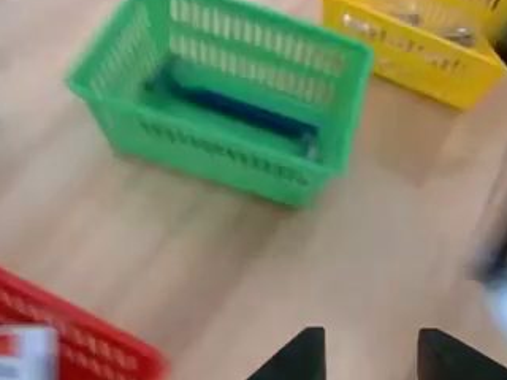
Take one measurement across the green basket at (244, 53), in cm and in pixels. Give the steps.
True size ~ 14.9 cm
Edges: (90, 47), (353, 129)
Size in pixels = sqrt((353 - 90)**2 + (129 - 47)**2) = 275 px
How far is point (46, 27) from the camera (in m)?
0.34
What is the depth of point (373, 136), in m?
0.37
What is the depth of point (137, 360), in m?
0.21
